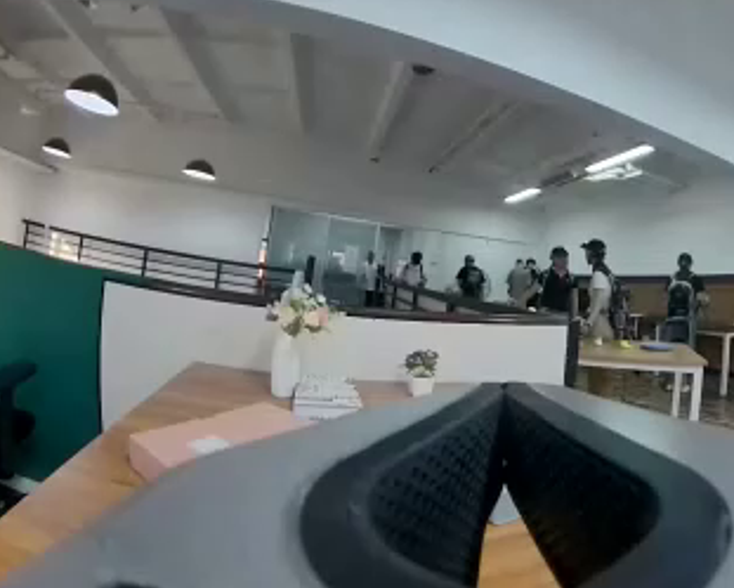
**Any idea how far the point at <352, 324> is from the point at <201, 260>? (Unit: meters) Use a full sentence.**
The actual distance between the point at <352, 324> and the point at <201, 260> is close to 5.57 m.

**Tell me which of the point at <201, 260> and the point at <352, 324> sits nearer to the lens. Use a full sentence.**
Between the point at <201, 260> and the point at <352, 324>, the lens is nearest to the point at <352, 324>.

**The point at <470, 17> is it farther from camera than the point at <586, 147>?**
no

